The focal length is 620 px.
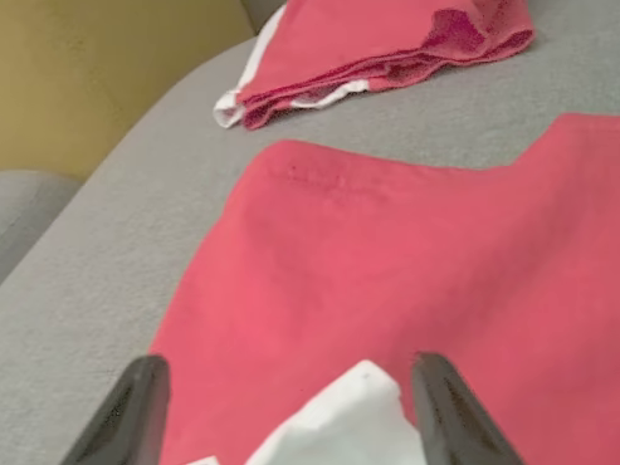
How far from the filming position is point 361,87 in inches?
12.55

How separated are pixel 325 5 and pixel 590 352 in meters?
0.284

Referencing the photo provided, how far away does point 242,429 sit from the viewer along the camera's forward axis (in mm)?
162

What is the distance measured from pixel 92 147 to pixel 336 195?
454 mm

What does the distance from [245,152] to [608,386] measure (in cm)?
22.3

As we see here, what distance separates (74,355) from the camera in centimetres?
24.0

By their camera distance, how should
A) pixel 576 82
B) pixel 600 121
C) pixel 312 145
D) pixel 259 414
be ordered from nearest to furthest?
pixel 259 414 → pixel 600 121 → pixel 312 145 → pixel 576 82

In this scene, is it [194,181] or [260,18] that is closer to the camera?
[194,181]

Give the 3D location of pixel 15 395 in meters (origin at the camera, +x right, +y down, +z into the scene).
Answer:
(-0.119, 0.065, 0.238)

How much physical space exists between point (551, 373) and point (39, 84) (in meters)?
0.559

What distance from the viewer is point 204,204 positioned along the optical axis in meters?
0.297

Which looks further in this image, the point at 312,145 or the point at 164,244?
the point at 164,244

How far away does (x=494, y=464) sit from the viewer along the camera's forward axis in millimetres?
80

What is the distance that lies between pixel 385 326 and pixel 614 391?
59 mm

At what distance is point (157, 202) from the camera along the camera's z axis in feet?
1.060

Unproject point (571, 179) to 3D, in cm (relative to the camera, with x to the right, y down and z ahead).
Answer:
(7.8, -1.6, 19.1)

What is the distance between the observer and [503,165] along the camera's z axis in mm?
220

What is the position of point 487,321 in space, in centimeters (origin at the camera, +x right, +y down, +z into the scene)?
(4.8, 2.4, 16.7)

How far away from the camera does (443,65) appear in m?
0.316

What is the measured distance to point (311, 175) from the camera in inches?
9.03

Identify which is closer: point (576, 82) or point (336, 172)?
point (336, 172)

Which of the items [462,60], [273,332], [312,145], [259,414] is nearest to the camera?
[259,414]
